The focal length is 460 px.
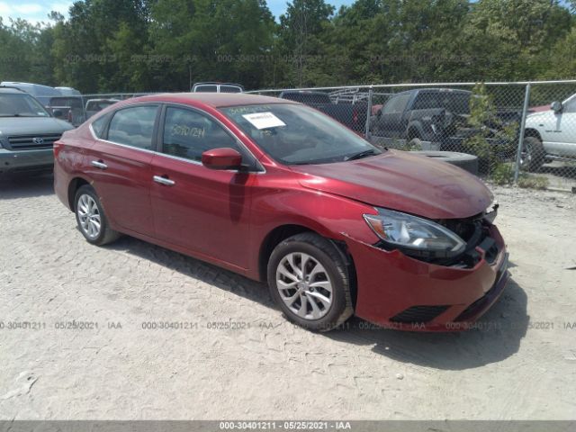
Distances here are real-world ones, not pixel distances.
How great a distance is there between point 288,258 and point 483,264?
1326 mm

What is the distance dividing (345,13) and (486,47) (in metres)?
24.4

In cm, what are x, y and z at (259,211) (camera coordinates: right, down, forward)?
(-21, -3, 348)

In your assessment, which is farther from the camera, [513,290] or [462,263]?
[513,290]

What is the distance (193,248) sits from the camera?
4.07 m

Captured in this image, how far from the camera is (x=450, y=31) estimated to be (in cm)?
3331

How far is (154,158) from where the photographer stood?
4223 mm

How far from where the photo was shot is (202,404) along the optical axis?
8.77 feet

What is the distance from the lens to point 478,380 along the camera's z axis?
2.87m

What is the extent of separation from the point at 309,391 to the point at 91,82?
49.3 m

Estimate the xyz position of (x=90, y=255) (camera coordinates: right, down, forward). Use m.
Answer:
(-2.14, 0.42, 5.00)

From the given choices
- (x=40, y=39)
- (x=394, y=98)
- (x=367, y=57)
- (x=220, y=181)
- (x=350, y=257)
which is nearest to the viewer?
(x=350, y=257)

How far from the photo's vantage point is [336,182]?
3201 millimetres

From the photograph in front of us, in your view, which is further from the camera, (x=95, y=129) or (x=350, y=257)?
(x=95, y=129)

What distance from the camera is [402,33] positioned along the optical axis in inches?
1419

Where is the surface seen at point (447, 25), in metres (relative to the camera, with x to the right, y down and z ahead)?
(11.83, -14.10, 34.19)

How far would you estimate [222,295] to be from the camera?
4035 mm

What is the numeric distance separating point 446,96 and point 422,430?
8439 millimetres

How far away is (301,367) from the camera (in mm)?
3010

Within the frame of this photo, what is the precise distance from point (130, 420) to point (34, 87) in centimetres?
2336

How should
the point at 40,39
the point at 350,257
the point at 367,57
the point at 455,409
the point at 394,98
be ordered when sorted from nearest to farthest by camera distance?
the point at 455,409 → the point at 350,257 → the point at 394,98 → the point at 367,57 → the point at 40,39

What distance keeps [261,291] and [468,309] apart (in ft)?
5.87

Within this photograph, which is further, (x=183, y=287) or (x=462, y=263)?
(x=183, y=287)
